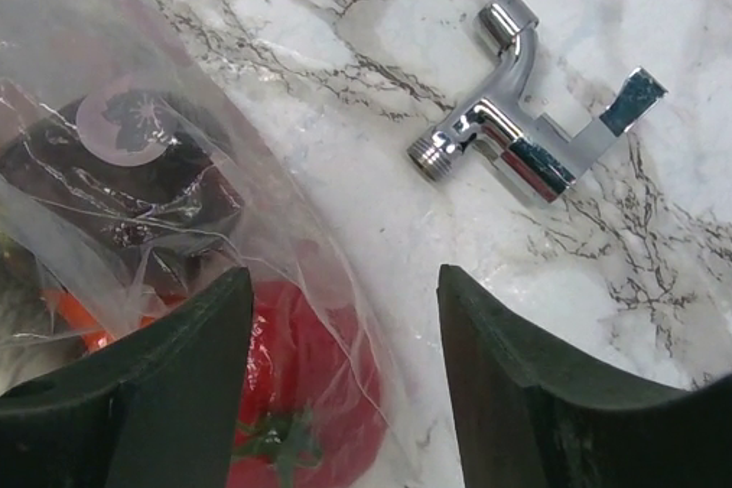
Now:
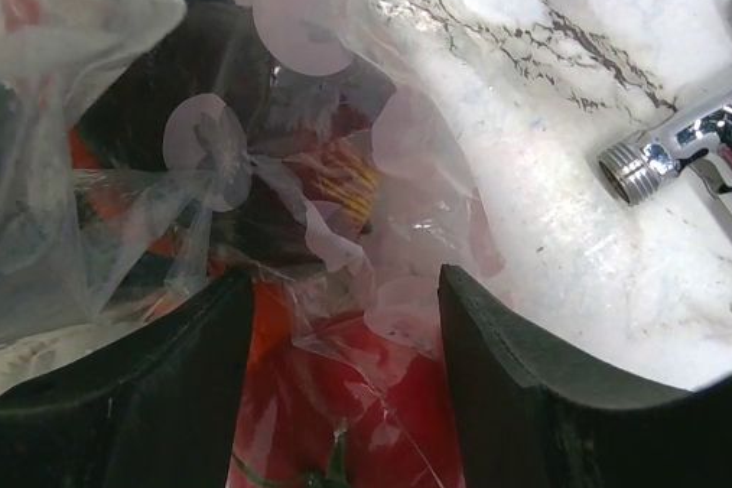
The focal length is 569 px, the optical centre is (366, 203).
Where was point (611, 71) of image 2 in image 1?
[407, 90]
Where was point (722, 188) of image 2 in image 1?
[495, 158]
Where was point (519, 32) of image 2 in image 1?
[336, 72]
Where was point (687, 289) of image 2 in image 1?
[495, 240]
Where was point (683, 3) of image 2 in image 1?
[446, 37]
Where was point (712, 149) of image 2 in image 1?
[479, 131]
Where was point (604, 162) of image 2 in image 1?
[412, 154]
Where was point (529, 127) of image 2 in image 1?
[356, 140]
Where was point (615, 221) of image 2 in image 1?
[432, 198]
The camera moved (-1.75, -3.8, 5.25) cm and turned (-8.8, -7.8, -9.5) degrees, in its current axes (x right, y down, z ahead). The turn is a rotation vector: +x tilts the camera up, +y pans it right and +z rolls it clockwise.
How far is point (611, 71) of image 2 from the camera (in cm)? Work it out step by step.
Same point in image 1: (407, 90)
Lens distortion: small
Corrected for the turn = (407, 90) rotated by (8.8, 7.8, 9.5) degrees = (517, 8)
Parallax in x = 517 − 611 = -94 px
Pixels from centre = 517 − 366 = 151 px
Depth = (focal length × move right − pixels from centre × move ahead) / parallax = (569 × (-1.75) − 151 × 5.25) / (-94) = (-995.75 − 792.75) / (-94) = -1788.5 / (-94) = 19.0 cm
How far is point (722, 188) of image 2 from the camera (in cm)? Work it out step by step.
Same point in image 1: (495, 158)
Lens distortion: small
Corrected for the turn = (495, 158) rotated by (8.8, 7.8, 9.5) degrees = (597, 95)
Parallax in x = 597 − 722 = -125 px
Pixels from centre = 597 − 366 = 231 px
Depth = (focal length × move right − pixels from centre × move ahead) / parallax = (569 × (-1.75) − 231 × 5.25) / (-125) = (-995.75 − 1212.75) / (-125) = -2208.5 / (-125) = 17.7 cm
